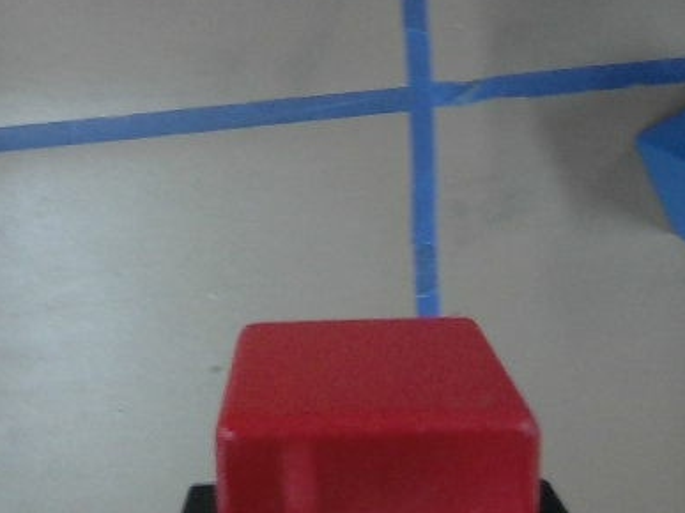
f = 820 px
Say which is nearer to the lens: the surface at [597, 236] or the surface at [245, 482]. That's the surface at [245, 482].
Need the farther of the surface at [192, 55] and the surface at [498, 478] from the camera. I think the surface at [192, 55].
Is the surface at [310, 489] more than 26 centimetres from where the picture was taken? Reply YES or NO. NO.
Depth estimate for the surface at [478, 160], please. I'd estimate 33.7 centimetres.
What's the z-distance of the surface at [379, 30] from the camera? I'd estimate 31.8 centimetres.
